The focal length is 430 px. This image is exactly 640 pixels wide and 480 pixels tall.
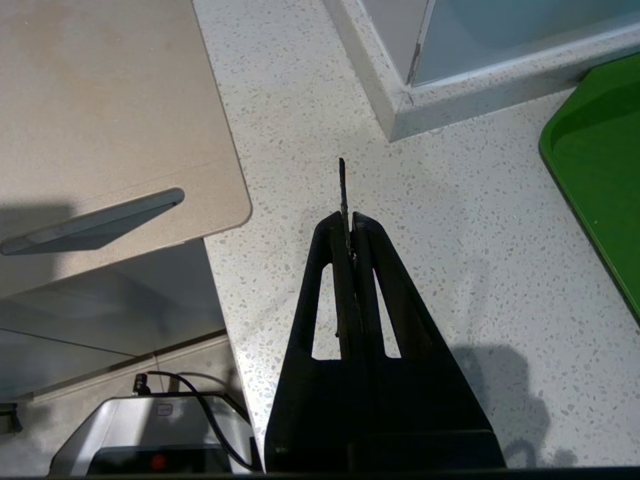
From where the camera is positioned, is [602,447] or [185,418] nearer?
[602,447]

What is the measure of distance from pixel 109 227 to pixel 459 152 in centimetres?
27.4

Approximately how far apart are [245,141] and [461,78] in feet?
0.572

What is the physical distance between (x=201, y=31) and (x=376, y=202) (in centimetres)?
22.0

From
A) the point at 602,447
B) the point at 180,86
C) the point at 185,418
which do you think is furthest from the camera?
the point at 185,418

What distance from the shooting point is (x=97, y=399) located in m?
1.050

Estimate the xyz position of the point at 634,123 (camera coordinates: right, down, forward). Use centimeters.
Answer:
(26.0, -9.6, 36.2)

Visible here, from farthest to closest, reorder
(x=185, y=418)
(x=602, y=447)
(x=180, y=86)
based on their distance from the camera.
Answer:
(x=185, y=418) → (x=180, y=86) → (x=602, y=447)

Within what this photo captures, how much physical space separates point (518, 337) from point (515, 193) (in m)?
0.108

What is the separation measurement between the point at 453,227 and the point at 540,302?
0.078 metres

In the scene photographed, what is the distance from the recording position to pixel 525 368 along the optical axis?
287 mm

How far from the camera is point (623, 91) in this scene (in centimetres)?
35.9

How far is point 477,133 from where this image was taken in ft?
1.141

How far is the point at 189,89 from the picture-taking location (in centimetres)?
35.9

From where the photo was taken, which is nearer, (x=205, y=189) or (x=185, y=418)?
(x=205, y=189)

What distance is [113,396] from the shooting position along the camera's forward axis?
106.0cm

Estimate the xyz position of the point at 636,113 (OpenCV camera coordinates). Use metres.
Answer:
(0.265, -0.106, 0.367)

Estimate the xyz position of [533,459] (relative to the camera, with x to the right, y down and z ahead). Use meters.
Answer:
(0.132, 0.135, 0.269)

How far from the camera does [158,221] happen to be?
0.321 metres

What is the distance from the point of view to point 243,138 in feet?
1.128

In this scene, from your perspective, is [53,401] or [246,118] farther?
[53,401]

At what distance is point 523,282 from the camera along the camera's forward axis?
0.306 metres

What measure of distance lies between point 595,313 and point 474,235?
9.5cm
